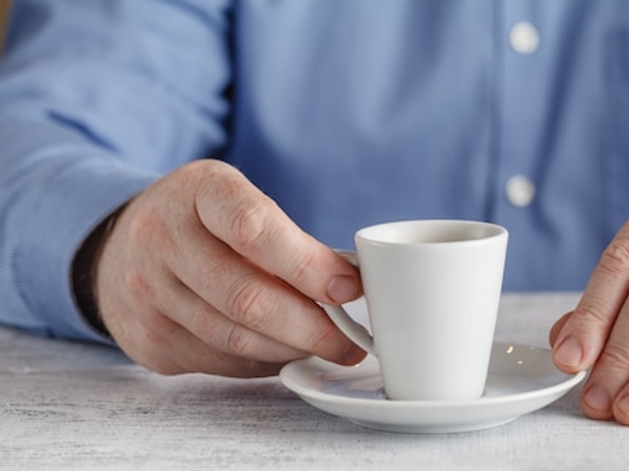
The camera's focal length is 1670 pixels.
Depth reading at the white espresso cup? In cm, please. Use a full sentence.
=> The range from the camera to the white espresso cup is 61.4 centimetres.
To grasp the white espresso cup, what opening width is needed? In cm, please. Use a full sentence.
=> The breadth of the white espresso cup is about 6.4 centimetres.
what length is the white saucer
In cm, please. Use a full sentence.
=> The actual length of the white saucer is close to 11.2 centimetres.
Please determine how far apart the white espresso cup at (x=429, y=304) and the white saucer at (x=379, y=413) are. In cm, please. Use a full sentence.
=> Going straight from the white espresso cup at (x=429, y=304) to the white saucer at (x=379, y=413) covers 4.5 centimetres.
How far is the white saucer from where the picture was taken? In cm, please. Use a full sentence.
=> The white saucer sits 60.2 centimetres from the camera.
